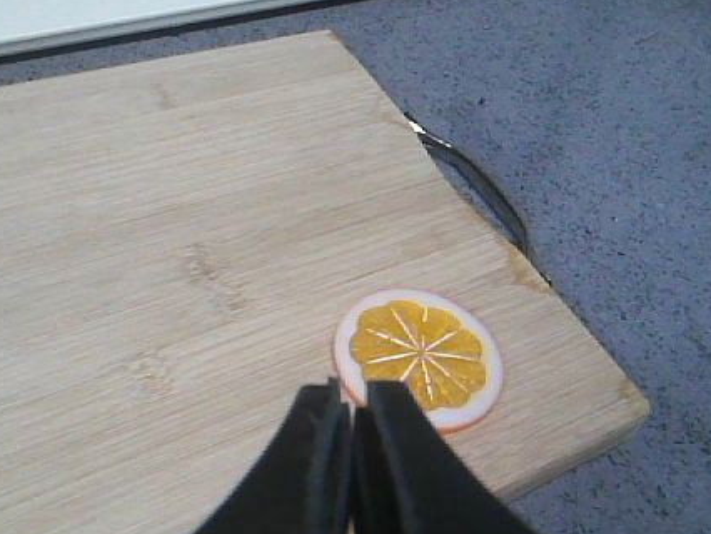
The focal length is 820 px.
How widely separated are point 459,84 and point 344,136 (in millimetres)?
93

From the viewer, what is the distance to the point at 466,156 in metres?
0.37

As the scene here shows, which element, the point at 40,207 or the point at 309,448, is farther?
the point at 40,207

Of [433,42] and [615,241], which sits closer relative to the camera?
[615,241]

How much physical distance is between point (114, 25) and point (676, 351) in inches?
11.41

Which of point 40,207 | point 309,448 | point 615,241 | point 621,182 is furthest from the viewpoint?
point 621,182

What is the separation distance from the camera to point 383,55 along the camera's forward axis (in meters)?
0.42

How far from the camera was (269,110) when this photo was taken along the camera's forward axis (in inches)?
14.09

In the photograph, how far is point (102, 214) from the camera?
0.31 m

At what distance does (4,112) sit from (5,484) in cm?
16.5

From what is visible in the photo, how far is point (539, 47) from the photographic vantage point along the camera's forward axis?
0.45 m

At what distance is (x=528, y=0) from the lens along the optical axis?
481mm

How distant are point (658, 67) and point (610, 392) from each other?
0.24 meters

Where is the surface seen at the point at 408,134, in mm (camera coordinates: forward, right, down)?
(358, 23, -58)

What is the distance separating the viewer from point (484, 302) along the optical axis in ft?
1.00

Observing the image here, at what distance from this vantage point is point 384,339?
0.28 meters

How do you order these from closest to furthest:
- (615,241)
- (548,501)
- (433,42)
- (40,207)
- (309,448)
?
1. (309,448)
2. (548,501)
3. (40,207)
4. (615,241)
5. (433,42)

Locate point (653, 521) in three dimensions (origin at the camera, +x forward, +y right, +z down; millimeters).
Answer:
(271, 97, 83)

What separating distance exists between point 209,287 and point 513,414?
115mm

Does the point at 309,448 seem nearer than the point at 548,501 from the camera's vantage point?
Yes

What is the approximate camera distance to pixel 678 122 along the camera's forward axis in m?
0.42

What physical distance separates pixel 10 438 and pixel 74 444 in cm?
1.8

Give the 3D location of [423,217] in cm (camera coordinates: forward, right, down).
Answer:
(32.8, 2.7, -2.0)
